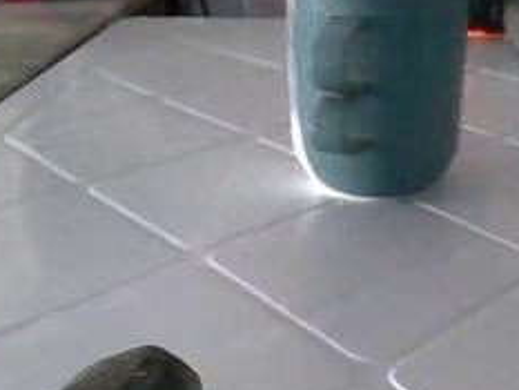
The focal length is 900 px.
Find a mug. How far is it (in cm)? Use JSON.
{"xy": [375, 34], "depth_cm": 35.7}
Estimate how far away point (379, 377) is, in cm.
27.4
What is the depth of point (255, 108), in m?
0.543
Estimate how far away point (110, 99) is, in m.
0.561
